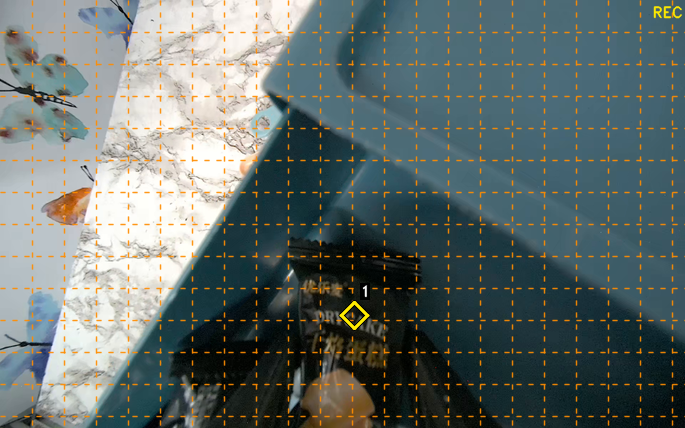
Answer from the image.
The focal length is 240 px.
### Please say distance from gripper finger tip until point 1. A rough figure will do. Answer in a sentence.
It measures 22 mm.

